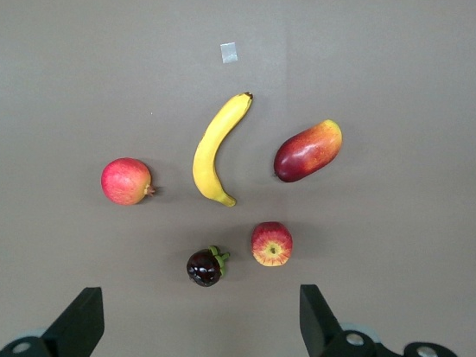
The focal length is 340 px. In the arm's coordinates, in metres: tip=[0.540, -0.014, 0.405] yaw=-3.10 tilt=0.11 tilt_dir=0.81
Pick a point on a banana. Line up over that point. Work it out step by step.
Banana: at (232, 111)
Going straight down, the gripper lands at: (238, 163)
Offset right in the image: about -0.005 m
Offset up in the image: about 0.086 m
Image right, in the arm's axes = (cos(yaw), sin(yaw)) = (cos(-3.10), sin(-3.10)) = (-0.999, -0.042)
Image up, in the arm's axes = (-sin(yaw), cos(yaw)) = (0.042, -0.999)
Move = offset right * image right + offset up * image up = -0.005 * (-0.999, -0.042) + 0.086 * (0.042, -0.999) = (0.009, -0.086) m
Goal = tip + move = (0.540, -0.014) + (0.009, -0.086) = (0.549, -0.100) m
Distance to move = sqrt(0.009^2 + (-0.086)^2) = 0.086 m
Lined up to begin with (within 0.02 m)? 0.086 >= 0.02, so no
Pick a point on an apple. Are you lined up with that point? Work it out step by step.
Apple: at (270, 239)
Going straight down, the gripper lands at: (238, 163)
Offset right in the image: about 0.052 m
Offset up in the image: about -0.111 m
Image right, in the arm's axes = (cos(yaw), sin(yaw)) = (cos(-3.10), sin(-3.10)) = (-0.999, -0.042)
Image up, in the arm's axes = (-sin(yaw), cos(yaw)) = (0.042, -0.999)
Move = offset right * image right + offset up * image up = 0.052 * (-0.999, -0.042) + (-0.111) * (0.042, -0.999) = (-0.057, 0.109) m
Goal = tip + move = (0.540, -0.014) + (-0.057, 0.109) = (0.483, 0.095) m
Distance to move = sqrt((-0.057)^2 + 0.109^2) = 0.123 m
Lined up (within 0.02 m)? 0.123 >= 0.02, so no
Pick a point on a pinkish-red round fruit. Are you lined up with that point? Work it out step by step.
Pinkish-red round fruit: at (127, 176)
Going straight down, the gripper lands at: (238, 163)
Offset right in the image: about -0.170 m
Offset up in the image: about -0.009 m
Image right, in the arm's axes = (cos(yaw), sin(yaw)) = (cos(-3.10), sin(-3.10)) = (-0.999, -0.042)
Image up, in the arm's axes = (-sin(yaw), cos(yaw)) = (0.042, -0.999)
Move = offset right * image right + offset up * image up = -0.170 * (-0.999, -0.042) + (-0.009) * (0.042, -0.999) = (0.169, 0.016) m
Goal = tip + move = (0.540, -0.014) + (0.169, 0.016) = (0.709, 0.002) m
Distance to move = sqrt(0.169^2 + 0.016^2) = 0.170 m
Lined up (within 0.02 m)? 0.170 >= 0.02, so no
